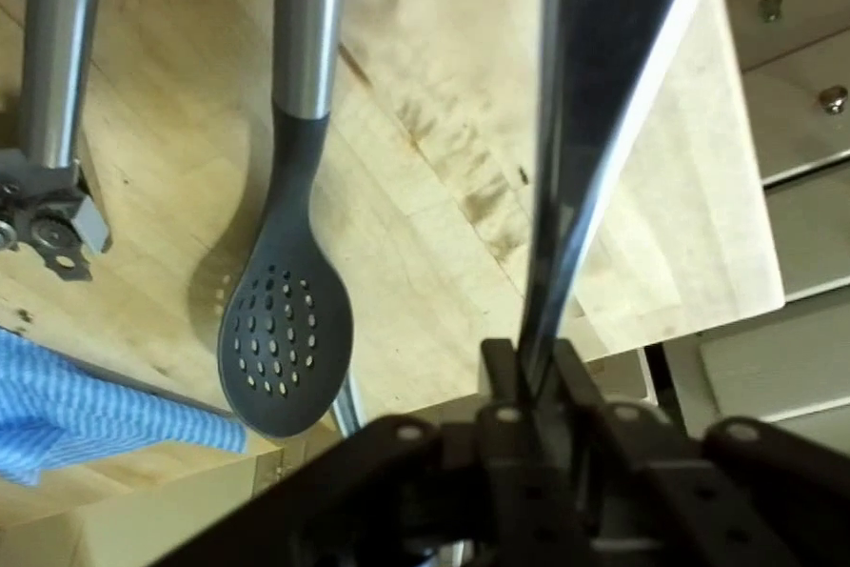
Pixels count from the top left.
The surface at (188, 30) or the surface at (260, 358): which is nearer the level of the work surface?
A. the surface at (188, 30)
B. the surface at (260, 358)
A. the surface at (188, 30)
